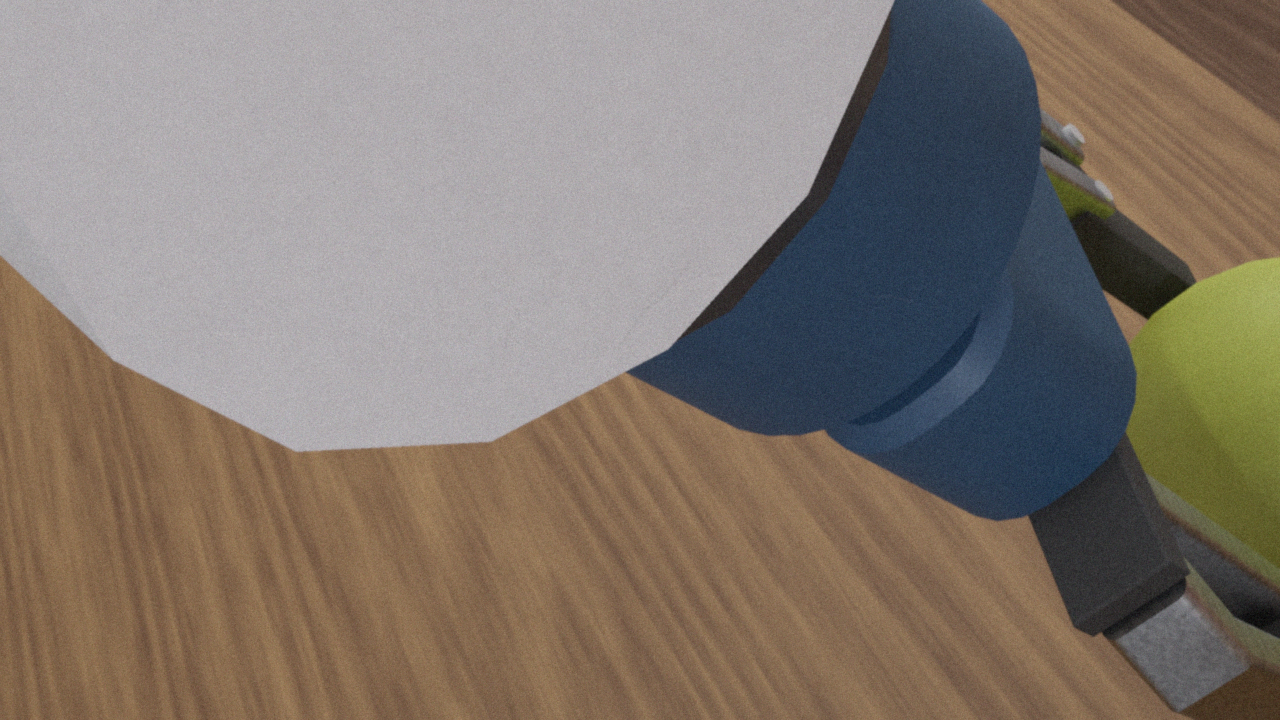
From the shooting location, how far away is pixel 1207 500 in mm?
368

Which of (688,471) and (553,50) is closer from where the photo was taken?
(553,50)

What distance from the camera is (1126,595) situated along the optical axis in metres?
0.31

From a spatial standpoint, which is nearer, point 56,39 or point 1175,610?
point 56,39

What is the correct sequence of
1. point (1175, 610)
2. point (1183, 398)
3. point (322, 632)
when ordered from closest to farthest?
point (1175, 610), point (1183, 398), point (322, 632)

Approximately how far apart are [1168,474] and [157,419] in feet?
1.13

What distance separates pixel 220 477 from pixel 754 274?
366 millimetres

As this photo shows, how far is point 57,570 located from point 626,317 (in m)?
0.38

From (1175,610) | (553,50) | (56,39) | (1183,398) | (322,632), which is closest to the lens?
(56,39)

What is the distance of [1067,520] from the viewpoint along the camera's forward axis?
0.32 m

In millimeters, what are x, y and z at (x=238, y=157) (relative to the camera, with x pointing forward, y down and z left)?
(200, -18, 36)

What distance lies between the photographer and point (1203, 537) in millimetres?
322

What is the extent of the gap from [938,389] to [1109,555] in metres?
0.04

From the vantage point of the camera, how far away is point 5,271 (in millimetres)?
717

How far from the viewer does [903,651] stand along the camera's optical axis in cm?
51.3

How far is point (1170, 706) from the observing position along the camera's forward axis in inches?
12.38

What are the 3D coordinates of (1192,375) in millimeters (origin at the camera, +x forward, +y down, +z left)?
(375, 3, -94)

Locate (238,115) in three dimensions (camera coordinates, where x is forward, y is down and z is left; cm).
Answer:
(19.8, -2.2, 3.6)

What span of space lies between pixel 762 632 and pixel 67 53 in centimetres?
35.8

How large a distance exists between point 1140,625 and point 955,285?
6.0cm

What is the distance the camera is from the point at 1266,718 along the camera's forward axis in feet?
1.06

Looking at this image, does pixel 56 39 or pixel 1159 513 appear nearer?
pixel 56 39

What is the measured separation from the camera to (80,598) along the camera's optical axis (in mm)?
568
